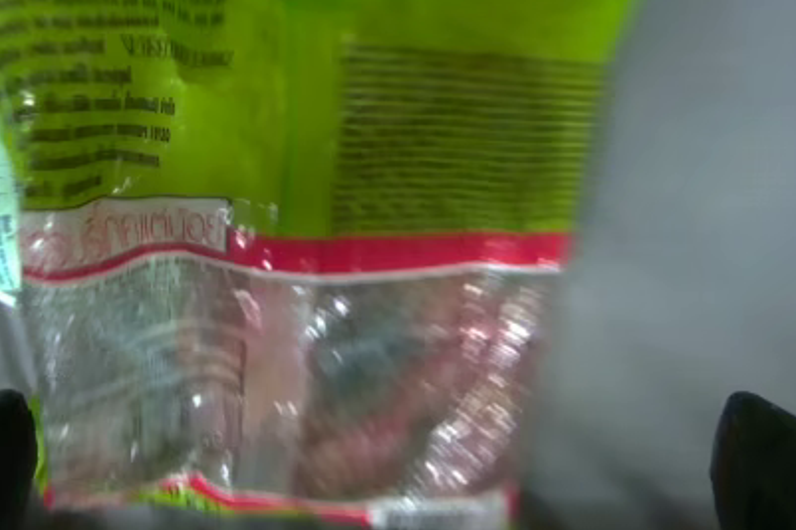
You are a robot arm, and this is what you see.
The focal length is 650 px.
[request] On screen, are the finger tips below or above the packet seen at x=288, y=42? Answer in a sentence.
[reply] In the frame, the finger tips are below the packet seen at x=288, y=42.
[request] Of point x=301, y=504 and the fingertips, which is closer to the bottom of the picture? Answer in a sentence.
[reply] Point x=301, y=504 is closer to the bottom edge than the fingertips.
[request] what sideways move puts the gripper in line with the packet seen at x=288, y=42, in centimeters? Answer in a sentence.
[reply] Centering the tool tip on the packet seen at x=288, y=42 calls for a sideways translation of 1.7 centimeters left.
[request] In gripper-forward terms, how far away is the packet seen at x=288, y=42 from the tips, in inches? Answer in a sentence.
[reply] The gripper's remaining advance to be level with the packet seen at x=288, y=42 is 3.1 inches.
